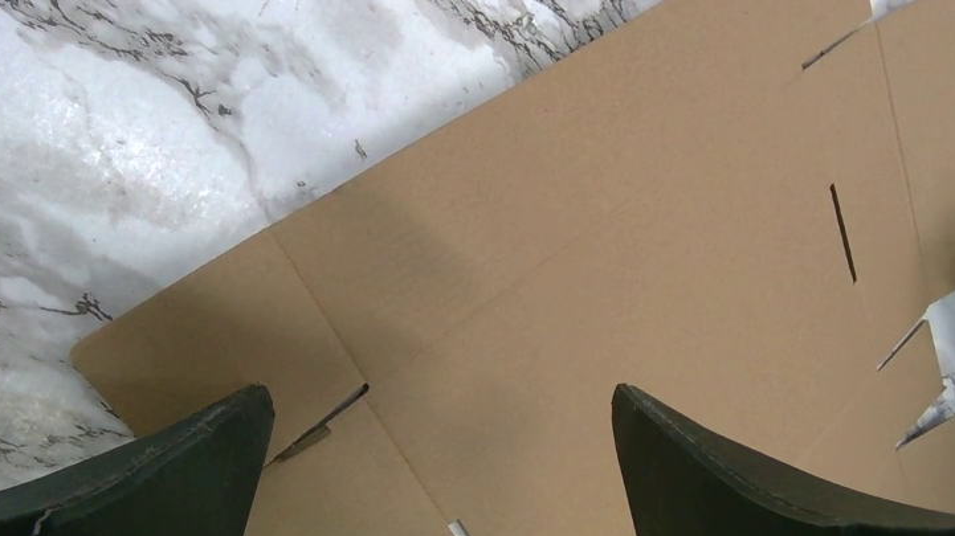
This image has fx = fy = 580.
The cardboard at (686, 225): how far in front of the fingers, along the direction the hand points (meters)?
0.108 meters
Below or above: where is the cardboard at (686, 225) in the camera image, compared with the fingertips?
above
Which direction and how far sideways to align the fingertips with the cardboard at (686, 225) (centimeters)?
right 10.2 centimeters
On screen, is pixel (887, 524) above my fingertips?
no
